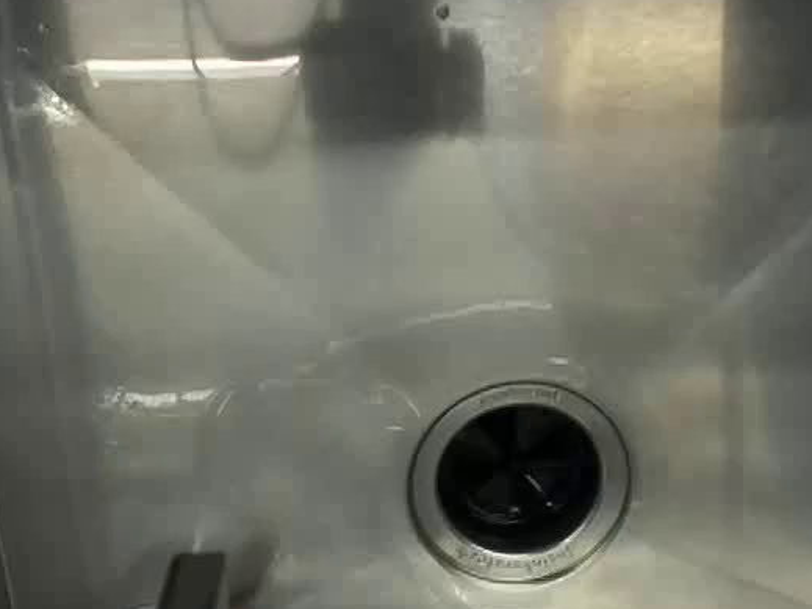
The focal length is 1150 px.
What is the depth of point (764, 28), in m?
0.513
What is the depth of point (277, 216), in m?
0.559
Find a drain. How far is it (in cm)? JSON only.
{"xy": [523, 470], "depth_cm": 61.1}
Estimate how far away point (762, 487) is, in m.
0.608
